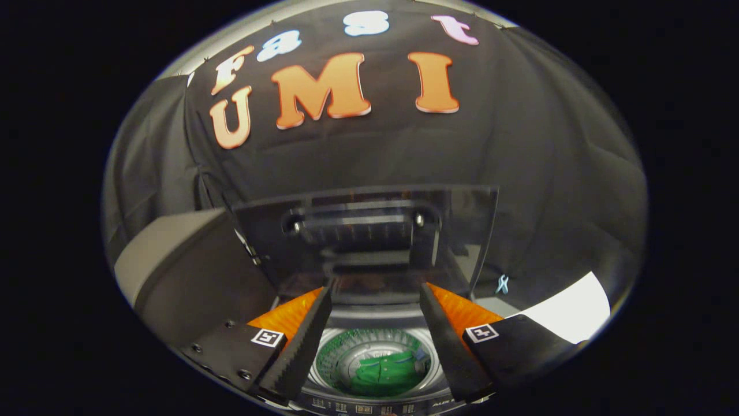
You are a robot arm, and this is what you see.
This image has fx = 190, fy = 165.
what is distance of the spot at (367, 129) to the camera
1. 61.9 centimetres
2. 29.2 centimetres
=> 1. 61.9 centimetres
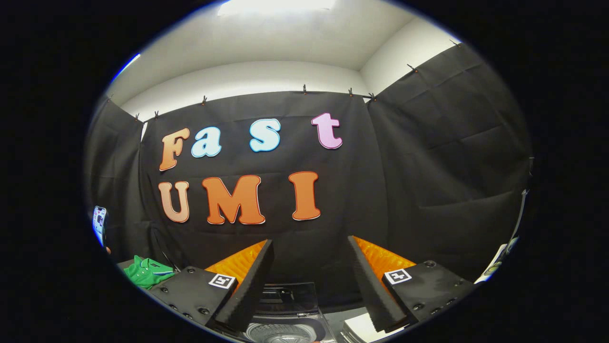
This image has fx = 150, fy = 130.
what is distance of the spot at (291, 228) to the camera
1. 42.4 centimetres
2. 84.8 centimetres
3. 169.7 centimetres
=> 2. 84.8 centimetres
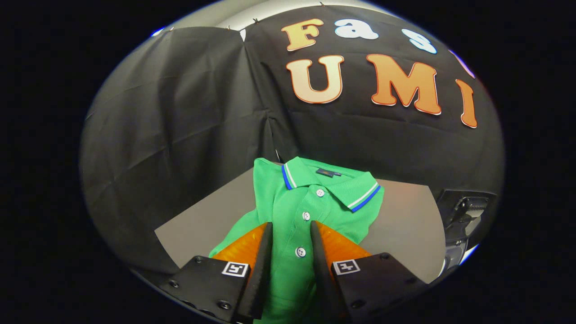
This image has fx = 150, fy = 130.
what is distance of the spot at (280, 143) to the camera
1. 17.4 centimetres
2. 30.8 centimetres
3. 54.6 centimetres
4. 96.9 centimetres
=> 4. 96.9 centimetres
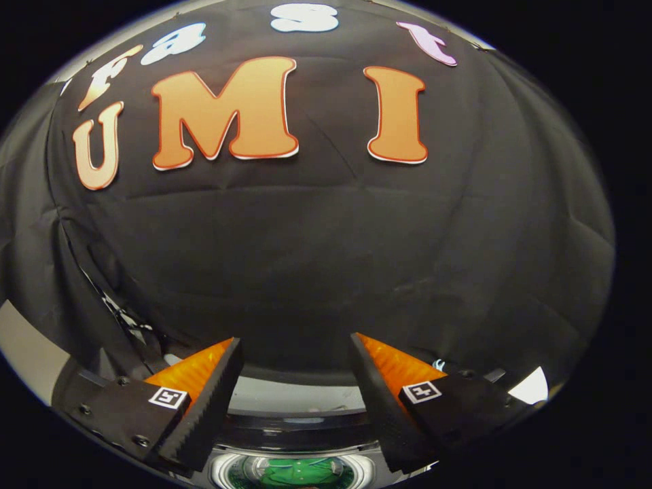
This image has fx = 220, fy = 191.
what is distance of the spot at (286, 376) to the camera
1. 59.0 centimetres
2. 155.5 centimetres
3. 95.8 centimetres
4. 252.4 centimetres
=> 3. 95.8 centimetres
